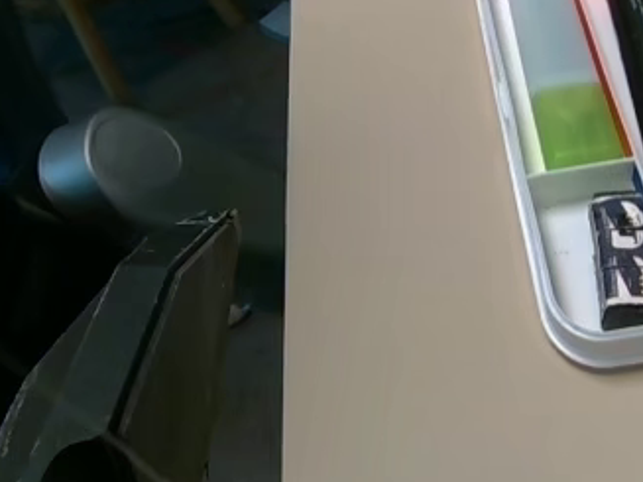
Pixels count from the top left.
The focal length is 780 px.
* **additional distance the spot at pixel [238, 101] beyond the spot at pixel [193, 361]:** 140.8 cm
* **the spot at pixel [380, 105] z distance from camera:** 30.2 cm
* **depth order the spot at pixel [594, 266] vs the spot at pixel [417, 24] - farther:** The spot at pixel [417, 24]
* **closer one (the spot at pixel [181, 73], the spot at pixel [504, 461]):** The spot at pixel [504, 461]
* **3D dist the spot at pixel [193, 361] to the spot at pixel [238, 101]:** 144.3 cm
* **measured distance the spot at pixel [380, 105] to the spot at pixel [417, 24]:** 4.8 cm
